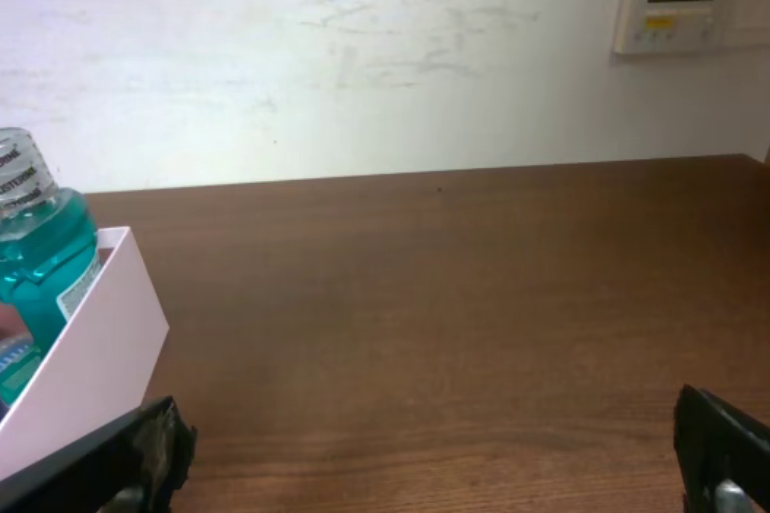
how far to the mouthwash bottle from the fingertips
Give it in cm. 24.1 cm
